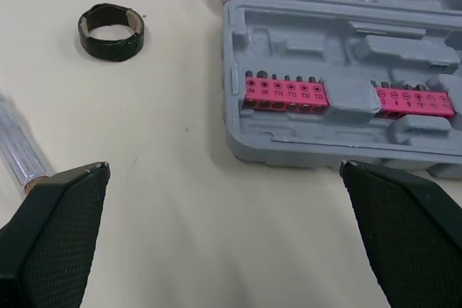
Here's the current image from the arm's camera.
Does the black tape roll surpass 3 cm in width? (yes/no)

Yes

